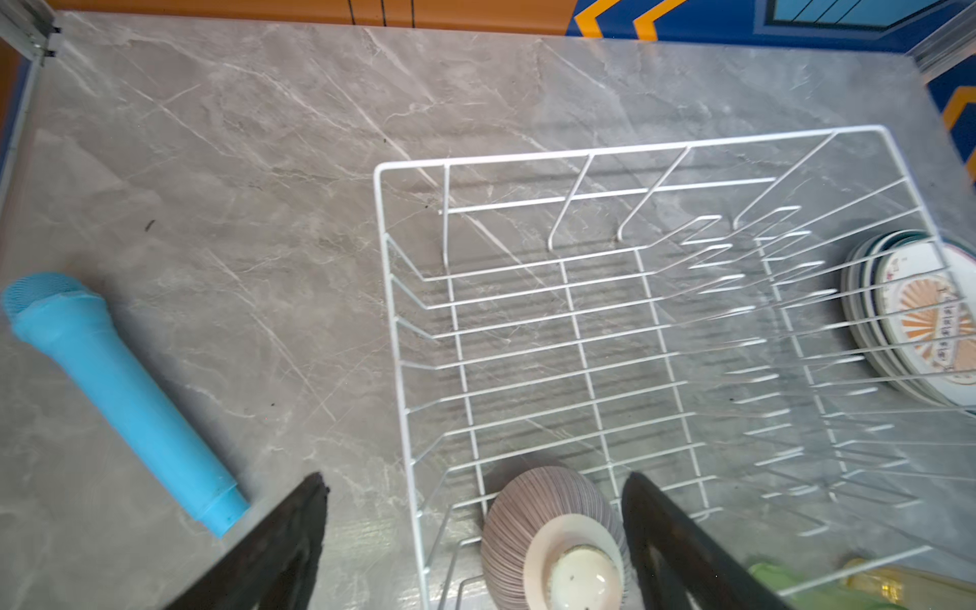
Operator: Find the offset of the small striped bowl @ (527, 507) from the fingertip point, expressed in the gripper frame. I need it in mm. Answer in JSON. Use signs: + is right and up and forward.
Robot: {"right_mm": 40, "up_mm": -148, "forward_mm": 96}
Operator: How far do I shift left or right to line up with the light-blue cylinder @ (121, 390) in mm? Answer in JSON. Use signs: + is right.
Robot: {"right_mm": -260}
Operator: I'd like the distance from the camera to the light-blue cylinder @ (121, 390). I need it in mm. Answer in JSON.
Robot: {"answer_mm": 253}
